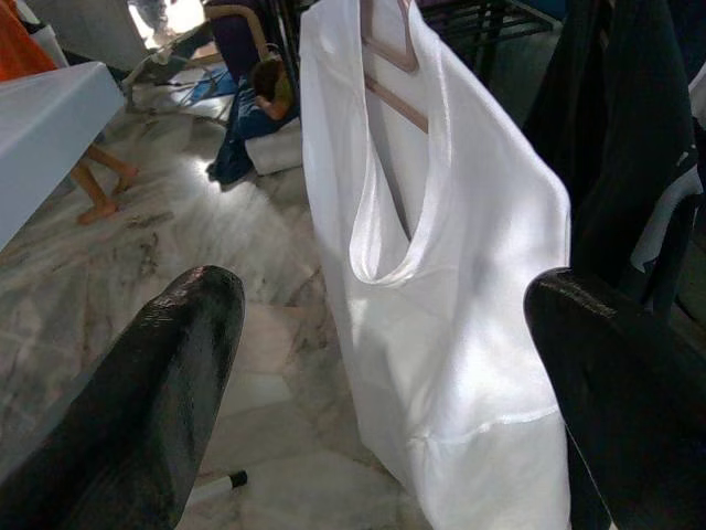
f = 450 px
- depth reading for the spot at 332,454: 896 millimeters
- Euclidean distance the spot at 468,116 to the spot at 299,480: 804 millimeters
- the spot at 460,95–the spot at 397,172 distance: 143 millimeters
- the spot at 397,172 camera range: 418 millimeters
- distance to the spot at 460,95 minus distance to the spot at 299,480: -593 millimeters
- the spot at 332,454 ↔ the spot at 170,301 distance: 899 millimeters
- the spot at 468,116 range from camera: 279 millimeters
